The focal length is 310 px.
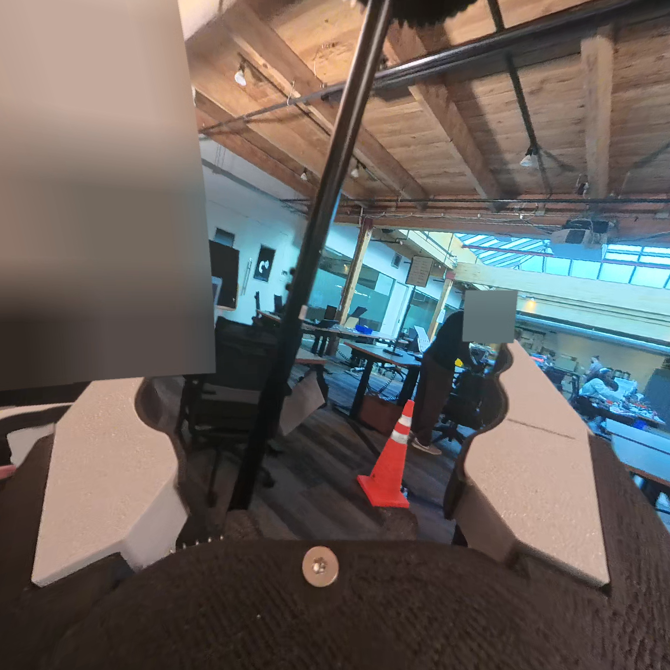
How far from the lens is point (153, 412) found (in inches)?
3.58

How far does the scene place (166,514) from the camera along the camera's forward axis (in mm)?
62

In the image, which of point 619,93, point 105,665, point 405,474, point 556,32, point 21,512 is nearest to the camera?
point 105,665

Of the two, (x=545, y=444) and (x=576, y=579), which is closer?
(x=576, y=579)

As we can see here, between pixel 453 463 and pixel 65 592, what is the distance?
3488 millimetres

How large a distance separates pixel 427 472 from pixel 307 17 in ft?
13.390

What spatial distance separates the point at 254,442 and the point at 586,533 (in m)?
0.712

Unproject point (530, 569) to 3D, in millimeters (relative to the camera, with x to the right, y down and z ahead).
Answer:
(33, 41, 53)

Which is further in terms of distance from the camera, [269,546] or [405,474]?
[405,474]

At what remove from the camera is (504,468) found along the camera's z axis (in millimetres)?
69

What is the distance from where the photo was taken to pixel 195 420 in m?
1.564

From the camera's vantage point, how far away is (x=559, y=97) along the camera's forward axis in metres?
3.000

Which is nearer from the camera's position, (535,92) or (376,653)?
(376,653)

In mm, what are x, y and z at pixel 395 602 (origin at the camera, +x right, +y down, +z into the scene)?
(9, 40, 44)

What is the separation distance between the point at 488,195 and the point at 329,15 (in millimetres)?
3002

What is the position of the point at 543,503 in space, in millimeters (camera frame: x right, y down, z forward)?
(42, 34, 63)

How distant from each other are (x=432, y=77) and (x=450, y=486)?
3.878m

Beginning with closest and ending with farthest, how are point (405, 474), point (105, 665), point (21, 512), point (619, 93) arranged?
1. point (105, 665)
2. point (21, 512)
3. point (405, 474)
4. point (619, 93)

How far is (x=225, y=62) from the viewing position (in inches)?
145.69

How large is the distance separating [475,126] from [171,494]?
4.582 metres

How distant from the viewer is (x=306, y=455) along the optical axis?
94.35 inches

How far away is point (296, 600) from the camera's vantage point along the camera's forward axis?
0.044 meters

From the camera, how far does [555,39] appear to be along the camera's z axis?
1991 mm
